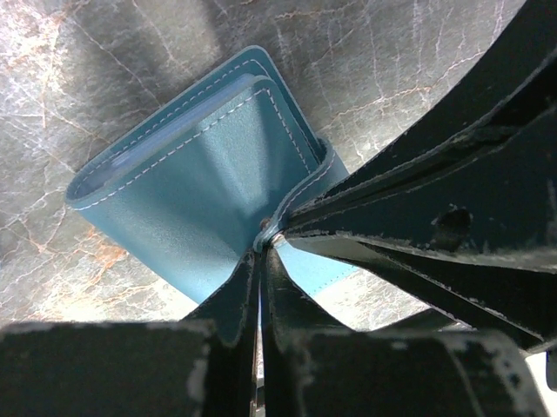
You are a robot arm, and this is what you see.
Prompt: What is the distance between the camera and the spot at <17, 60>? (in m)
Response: about 0.100 m

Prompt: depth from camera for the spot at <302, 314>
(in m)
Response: about 0.084 m

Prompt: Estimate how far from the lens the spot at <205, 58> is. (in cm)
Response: about 11.5 cm

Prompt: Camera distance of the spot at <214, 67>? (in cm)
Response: about 11.8 cm

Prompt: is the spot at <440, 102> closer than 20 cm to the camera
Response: yes

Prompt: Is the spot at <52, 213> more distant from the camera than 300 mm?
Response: no

